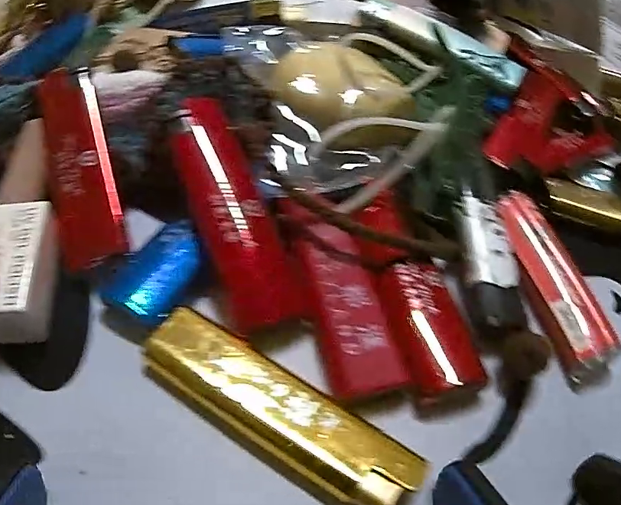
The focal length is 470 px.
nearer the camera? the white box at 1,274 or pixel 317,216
The nearer one is the white box at 1,274.
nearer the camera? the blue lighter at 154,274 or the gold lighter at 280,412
The nearer one is the gold lighter.
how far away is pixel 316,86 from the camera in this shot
I'd estimate 17 cm.
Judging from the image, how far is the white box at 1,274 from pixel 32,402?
About 4 cm.
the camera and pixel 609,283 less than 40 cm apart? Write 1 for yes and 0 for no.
1
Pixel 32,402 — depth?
Roughly 11 cm from the viewpoint.
